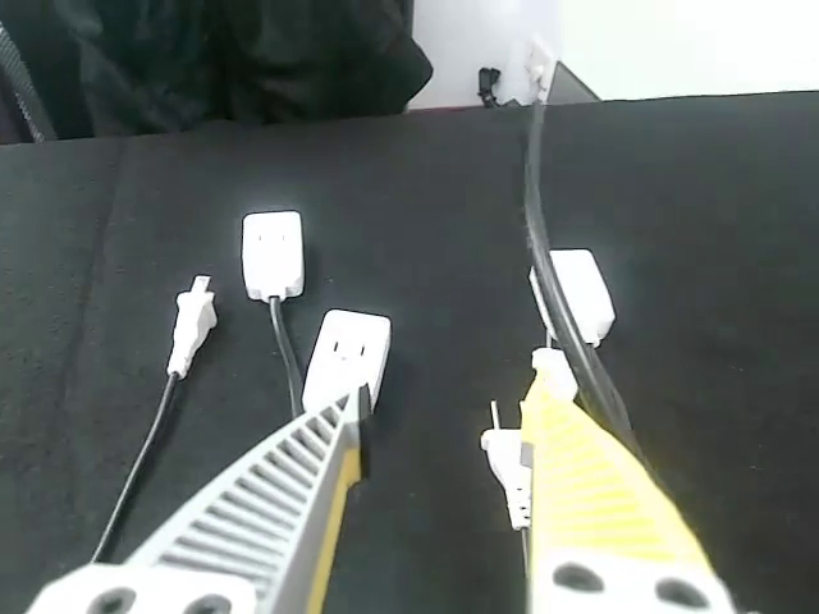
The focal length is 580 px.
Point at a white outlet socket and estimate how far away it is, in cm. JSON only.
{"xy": [348, 353], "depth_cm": 25.5}
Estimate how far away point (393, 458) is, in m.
0.240
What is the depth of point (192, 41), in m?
0.422
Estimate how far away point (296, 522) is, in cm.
8.9
